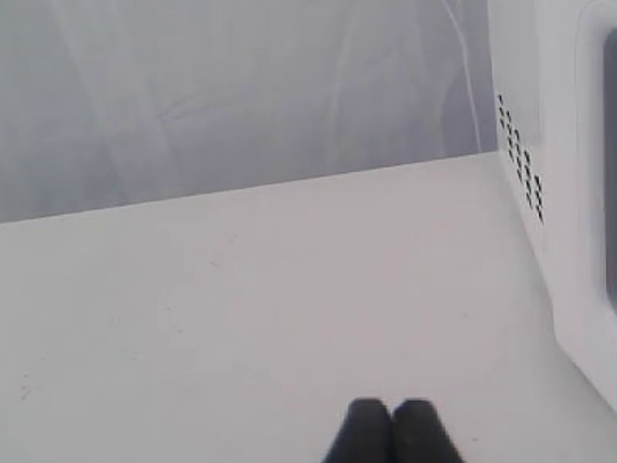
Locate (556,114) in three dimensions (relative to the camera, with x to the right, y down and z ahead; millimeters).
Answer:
(94, -44, 287)

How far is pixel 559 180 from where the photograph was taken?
0.301 meters

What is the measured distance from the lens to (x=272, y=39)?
1.975 ft

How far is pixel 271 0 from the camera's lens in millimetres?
584

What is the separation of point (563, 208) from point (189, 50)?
389 mm

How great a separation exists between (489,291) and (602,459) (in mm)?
125

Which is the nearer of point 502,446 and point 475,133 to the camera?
point 502,446

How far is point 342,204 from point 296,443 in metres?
0.220

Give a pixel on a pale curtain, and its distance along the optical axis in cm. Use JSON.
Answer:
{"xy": [166, 50], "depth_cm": 61.9}

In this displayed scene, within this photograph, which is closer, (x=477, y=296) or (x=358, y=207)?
(x=477, y=296)

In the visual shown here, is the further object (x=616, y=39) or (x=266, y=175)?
(x=266, y=175)

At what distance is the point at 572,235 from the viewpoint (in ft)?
1.000

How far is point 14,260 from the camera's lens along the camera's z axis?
1.960 ft

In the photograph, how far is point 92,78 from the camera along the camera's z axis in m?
0.644

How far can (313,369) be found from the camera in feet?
1.368

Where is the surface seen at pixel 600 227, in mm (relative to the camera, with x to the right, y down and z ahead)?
(112, -2, 286)

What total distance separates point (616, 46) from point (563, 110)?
42mm

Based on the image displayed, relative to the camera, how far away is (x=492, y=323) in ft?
1.344
